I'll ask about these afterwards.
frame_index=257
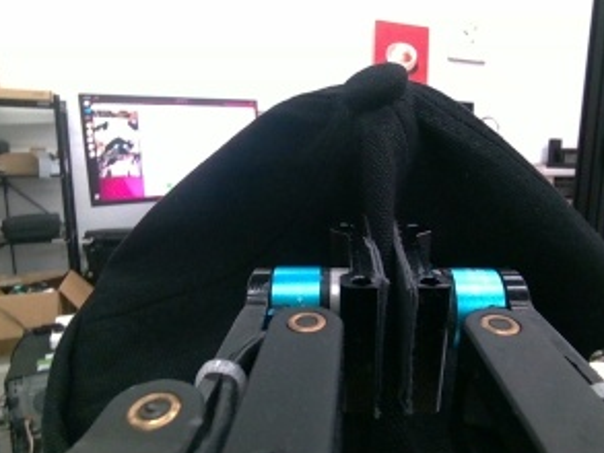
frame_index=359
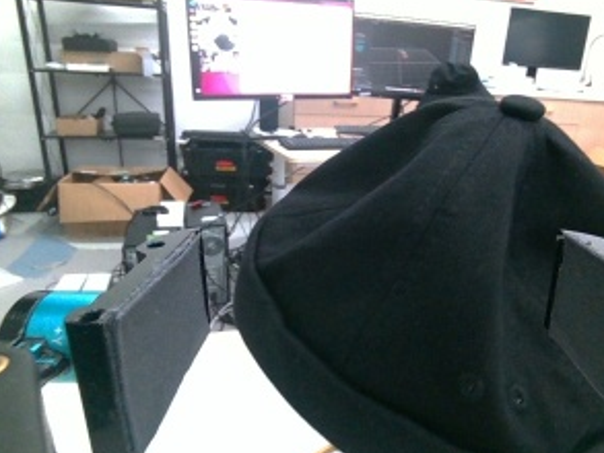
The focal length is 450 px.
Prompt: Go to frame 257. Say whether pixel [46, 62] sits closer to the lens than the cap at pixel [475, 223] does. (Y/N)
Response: N

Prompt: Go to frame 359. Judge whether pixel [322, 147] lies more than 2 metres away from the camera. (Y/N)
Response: N

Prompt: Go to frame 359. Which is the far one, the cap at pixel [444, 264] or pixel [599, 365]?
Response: Between the cap at pixel [444, 264] and pixel [599, 365], the object deeper in the scene is the cap at pixel [444, 264].

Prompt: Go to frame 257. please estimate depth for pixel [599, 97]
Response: Seen from the camera, pixel [599, 97] lies at a depth of 1.22 metres.

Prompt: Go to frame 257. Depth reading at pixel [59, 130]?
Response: Measured from the camera, pixel [59, 130] is 2.65 metres away.

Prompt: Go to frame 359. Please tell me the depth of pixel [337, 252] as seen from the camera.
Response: The range from the camera to pixel [337, 252] is 0.16 metres.

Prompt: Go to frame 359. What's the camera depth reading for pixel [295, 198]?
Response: Judging by eye, pixel [295, 198] is 0.21 metres from the camera.

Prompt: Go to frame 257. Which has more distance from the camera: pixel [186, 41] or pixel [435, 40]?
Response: Of pixel [435, 40] and pixel [186, 41], the more remote from the camera is pixel [435, 40].

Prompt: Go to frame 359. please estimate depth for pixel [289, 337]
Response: The camera's distance to pixel [289, 337] comes out to 0.16 metres.

